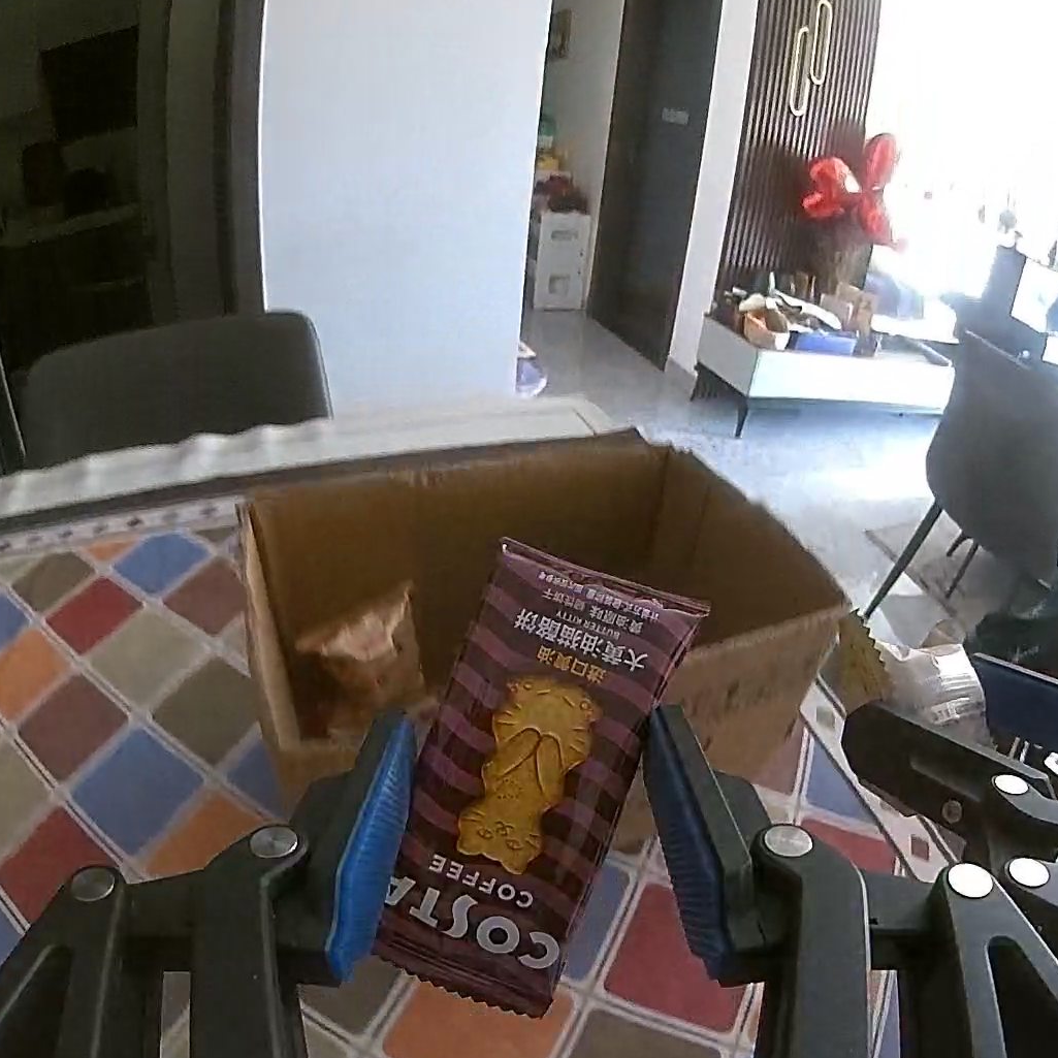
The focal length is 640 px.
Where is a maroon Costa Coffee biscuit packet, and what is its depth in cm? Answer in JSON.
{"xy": [526, 765], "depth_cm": 11.3}
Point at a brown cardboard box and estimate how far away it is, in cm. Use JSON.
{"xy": [618, 505], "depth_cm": 35.1}
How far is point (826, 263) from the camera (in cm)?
230.8
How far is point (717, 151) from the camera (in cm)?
212.4
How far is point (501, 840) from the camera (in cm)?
10.8
